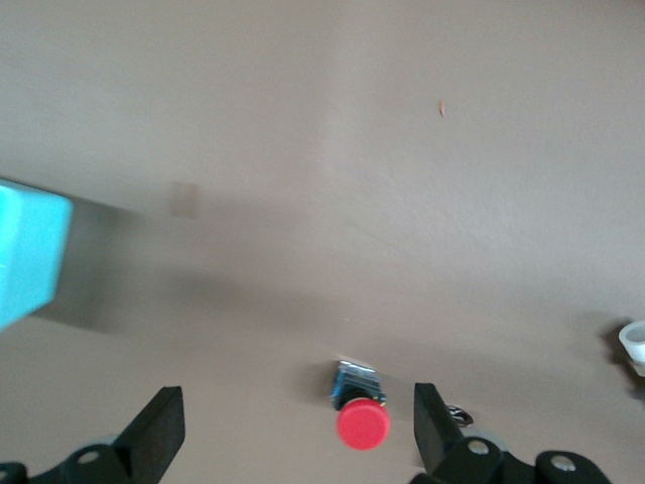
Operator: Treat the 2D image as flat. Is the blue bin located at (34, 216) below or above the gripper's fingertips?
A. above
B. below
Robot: A
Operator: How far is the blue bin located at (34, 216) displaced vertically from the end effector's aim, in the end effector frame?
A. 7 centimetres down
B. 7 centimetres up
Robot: B
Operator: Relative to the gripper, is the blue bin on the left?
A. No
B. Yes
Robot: B
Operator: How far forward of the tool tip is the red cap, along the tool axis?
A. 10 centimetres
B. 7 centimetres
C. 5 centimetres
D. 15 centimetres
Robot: A
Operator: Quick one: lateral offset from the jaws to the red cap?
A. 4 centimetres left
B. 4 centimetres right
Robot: B
